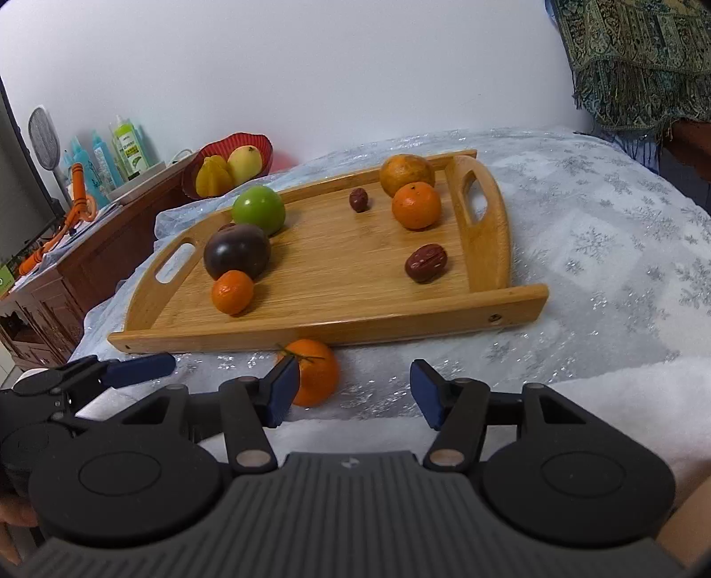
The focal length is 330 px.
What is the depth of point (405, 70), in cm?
60.6
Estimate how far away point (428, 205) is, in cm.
26.0
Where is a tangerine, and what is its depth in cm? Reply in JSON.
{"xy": [318, 374], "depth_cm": 18.0}
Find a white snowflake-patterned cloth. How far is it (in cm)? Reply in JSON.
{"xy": [613, 249], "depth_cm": 19.8}
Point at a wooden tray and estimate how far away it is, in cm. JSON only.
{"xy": [485, 307], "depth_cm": 16.9}
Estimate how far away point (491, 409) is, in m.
0.08
